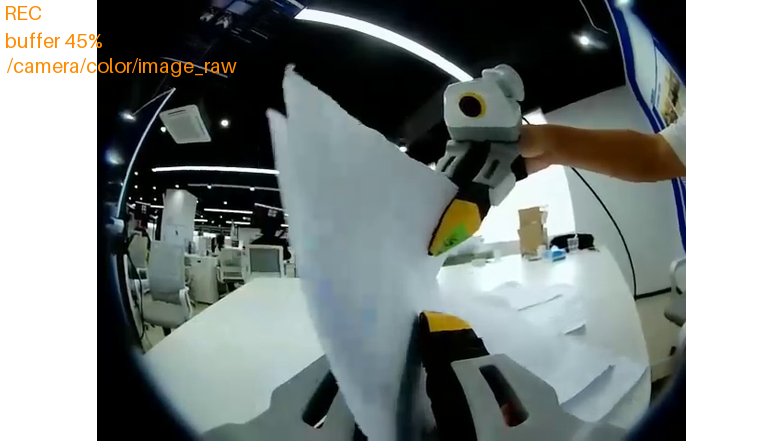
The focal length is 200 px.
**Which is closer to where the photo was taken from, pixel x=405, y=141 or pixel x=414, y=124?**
pixel x=414, y=124

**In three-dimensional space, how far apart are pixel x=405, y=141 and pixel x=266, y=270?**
~310 centimetres

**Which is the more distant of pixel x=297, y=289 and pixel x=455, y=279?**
pixel x=455, y=279

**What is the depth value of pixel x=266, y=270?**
~152 centimetres

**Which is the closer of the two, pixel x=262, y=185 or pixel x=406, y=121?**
pixel x=406, y=121

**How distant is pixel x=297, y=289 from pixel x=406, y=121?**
~301 centimetres

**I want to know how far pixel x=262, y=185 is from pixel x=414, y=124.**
~422 centimetres

